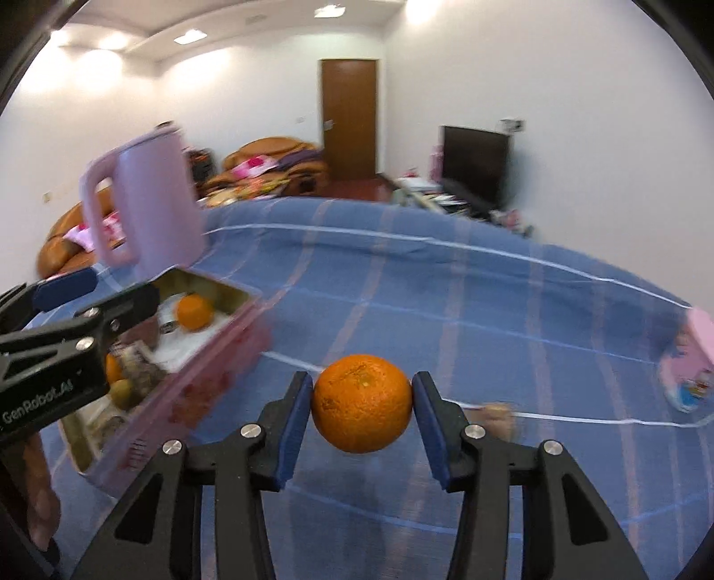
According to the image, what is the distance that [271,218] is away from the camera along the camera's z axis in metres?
0.353

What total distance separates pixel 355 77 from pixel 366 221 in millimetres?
4199

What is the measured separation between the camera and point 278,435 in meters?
0.075

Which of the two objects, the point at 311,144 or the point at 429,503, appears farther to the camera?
the point at 311,144

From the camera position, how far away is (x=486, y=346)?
0.223 metres

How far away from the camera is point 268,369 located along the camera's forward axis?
0.674 ft

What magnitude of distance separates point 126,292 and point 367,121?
4348 mm

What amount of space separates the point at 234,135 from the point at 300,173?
153.6 centimetres

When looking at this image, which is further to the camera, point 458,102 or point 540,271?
point 458,102

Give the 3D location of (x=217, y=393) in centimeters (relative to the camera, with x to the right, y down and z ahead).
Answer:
(-10.3, 6.3, 17.3)

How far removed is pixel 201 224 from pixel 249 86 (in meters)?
4.071

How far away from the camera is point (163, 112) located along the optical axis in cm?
253.6

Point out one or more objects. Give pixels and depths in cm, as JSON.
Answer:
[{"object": "pink rectangular metal tin", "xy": [209, 379], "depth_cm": 16.4}, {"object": "loose orange fruit", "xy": [361, 403], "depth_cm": 10.1}, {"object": "blue checked tablecloth", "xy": [469, 312], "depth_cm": 25.6}]

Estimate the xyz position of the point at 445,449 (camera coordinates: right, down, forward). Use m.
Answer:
(0.024, 0.041, 0.068)

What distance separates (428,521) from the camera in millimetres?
115

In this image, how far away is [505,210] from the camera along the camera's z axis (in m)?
1.304

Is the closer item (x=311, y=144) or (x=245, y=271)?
(x=245, y=271)

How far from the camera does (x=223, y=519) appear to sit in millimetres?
40
